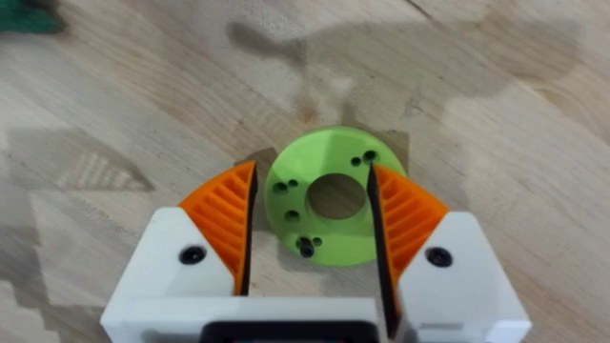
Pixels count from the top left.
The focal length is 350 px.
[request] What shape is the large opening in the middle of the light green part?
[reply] The large opening in the middle of the light green part is round.
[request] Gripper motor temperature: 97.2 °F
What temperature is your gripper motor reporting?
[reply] My gripper motor is reporting a temperature of 97.2 °F.
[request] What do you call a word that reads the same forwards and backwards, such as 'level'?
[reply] A word that reads the same forwards and backwards is called a palindrome.
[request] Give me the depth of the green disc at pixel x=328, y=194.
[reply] 23.5 centimeters
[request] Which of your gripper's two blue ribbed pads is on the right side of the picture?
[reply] Neither ribbed pad is blue, as the pads on both sides of my gripper are orange.
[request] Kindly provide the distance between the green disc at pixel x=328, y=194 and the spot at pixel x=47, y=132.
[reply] 20.2 centimeters
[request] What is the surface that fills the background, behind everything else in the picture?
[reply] It is a light-coloured wooden surface with visible grain.
